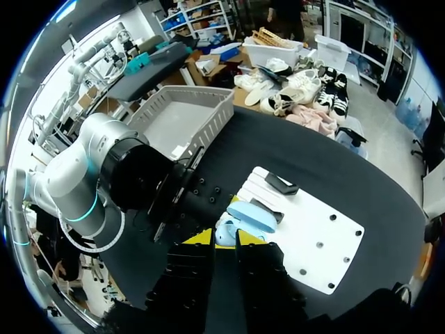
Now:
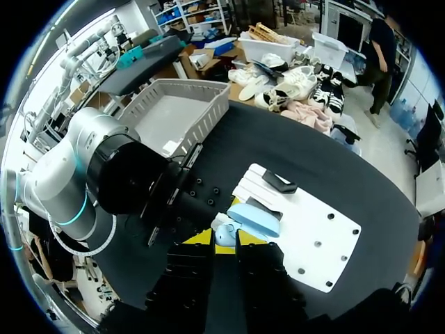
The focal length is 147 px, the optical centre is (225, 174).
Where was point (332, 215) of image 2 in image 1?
[334, 216]
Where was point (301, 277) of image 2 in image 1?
[302, 278]
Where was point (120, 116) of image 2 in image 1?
[129, 121]
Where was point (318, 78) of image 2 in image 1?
[322, 81]
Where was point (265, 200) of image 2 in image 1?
[268, 201]
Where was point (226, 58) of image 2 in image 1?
[232, 63]
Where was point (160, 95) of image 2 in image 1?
[167, 101]
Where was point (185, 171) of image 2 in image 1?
[190, 172]
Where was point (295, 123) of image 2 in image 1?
[300, 127]
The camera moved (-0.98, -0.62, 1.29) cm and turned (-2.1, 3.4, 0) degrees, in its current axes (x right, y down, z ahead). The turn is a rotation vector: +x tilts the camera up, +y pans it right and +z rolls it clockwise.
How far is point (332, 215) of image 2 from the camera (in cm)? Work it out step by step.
Same point in image 1: (334, 216)
Lens distortion: too large to triangulate
Depth ≈ 22.3 cm
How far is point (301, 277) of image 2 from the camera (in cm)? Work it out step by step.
Same point in image 1: (302, 278)
Lens distortion: too large to triangulate
Depth ≈ 19.9 cm
